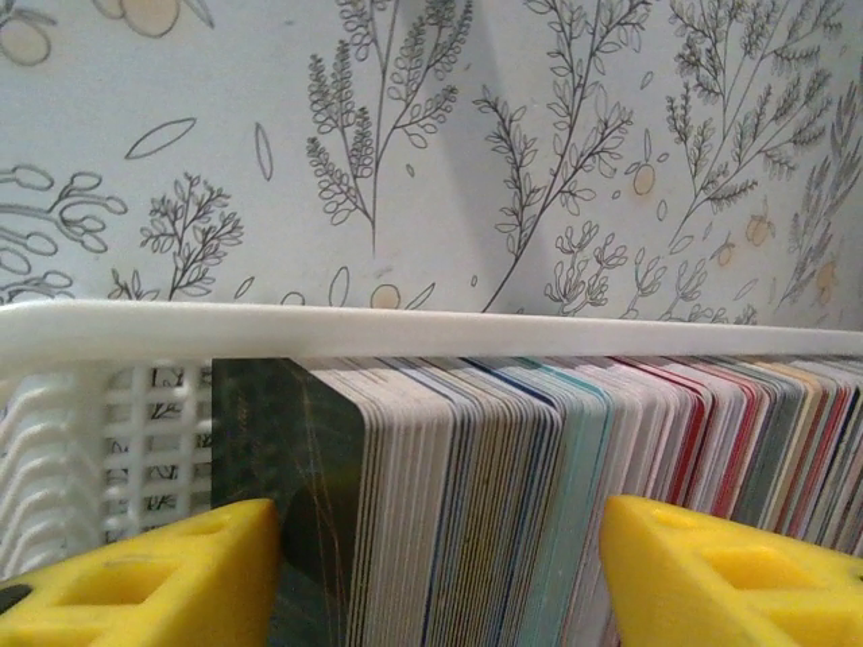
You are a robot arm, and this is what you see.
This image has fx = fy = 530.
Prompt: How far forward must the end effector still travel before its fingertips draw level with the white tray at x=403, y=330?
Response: around 1.0 cm

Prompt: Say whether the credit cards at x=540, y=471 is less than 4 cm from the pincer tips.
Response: yes

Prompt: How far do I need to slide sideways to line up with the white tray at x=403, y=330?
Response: left 0.6 cm

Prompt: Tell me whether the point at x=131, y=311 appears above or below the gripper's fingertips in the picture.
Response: above

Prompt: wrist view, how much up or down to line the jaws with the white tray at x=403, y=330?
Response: up 3.3 cm

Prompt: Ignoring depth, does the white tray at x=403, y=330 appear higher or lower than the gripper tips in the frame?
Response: higher

